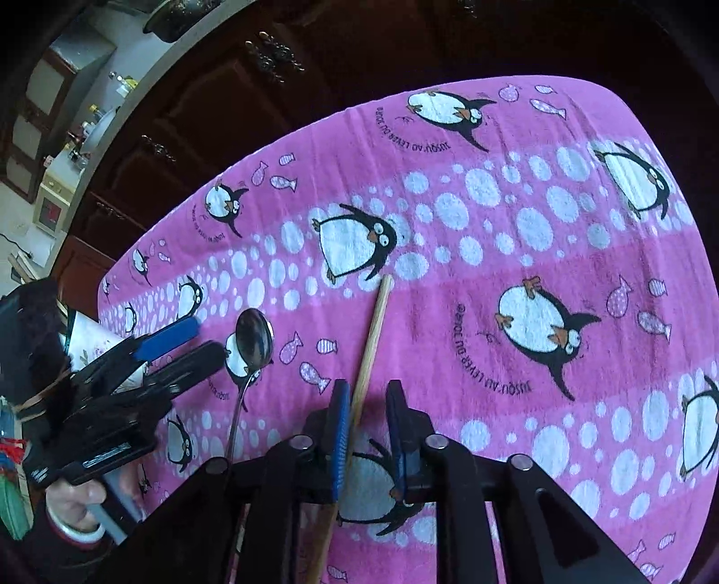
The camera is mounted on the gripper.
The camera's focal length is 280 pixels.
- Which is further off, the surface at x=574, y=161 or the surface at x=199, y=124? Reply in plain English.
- Comparing the surface at x=199, y=124 and the surface at x=574, y=161, the more distant object is the surface at x=199, y=124.
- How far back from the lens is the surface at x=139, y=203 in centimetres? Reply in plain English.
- In camera coordinates, the surface at x=139, y=203 has a depth of 68.3 cm.
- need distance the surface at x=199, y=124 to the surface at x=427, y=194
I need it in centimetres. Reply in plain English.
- A string stretched from the surface at x=199, y=124 to the surface at x=427, y=194 would measure 71.8 cm.
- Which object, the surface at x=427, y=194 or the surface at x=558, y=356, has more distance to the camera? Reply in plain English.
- Of the surface at x=427, y=194 and the surface at x=558, y=356, the one with the larger depth is the surface at x=427, y=194.
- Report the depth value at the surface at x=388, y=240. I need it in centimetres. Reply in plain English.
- Seen from the camera, the surface at x=388, y=240 lies at a depth of 15.8 cm.
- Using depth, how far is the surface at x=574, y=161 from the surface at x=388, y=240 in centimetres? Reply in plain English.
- The distance separating the surface at x=574, y=161 and the surface at x=388, y=240 is roughly 12.8 cm.
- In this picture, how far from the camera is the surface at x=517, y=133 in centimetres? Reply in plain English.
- From where the picture was taken, the surface at x=517, y=133 is about 11.8 cm away.
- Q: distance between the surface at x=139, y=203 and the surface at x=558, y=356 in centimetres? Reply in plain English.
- The distance separating the surface at x=139, y=203 and the surface at x=558, y=356 is roughly 113.8 cm.
